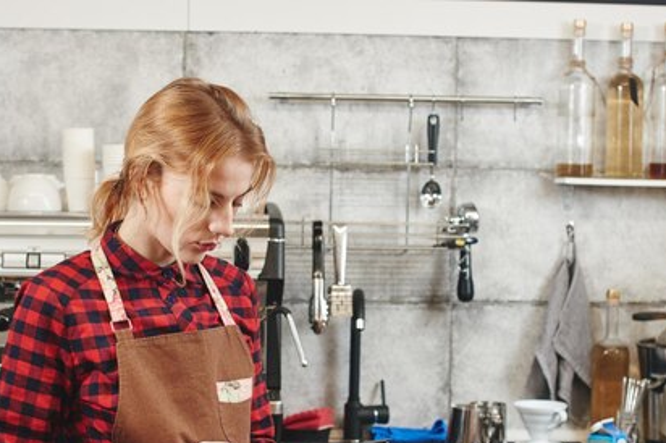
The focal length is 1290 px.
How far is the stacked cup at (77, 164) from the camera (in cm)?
334.6
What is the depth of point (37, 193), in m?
3.29
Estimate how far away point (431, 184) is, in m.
3.65
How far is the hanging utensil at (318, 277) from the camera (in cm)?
340.4
